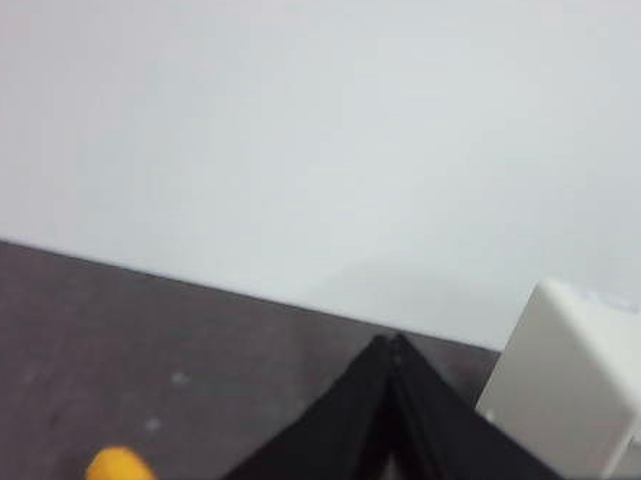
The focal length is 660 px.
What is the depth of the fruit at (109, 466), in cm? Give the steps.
Physical size ≈ 4.2 cm
Endpoints: (88, 466), (148, 466)
Size in the image = 148 − 88 = 60 px
Distance = focal length × physical size / size in the image = 660 × 4.2 / 60 = 46.2 cm
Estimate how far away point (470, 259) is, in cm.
87.3
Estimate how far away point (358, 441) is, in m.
0.088
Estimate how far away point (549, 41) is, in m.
0.748
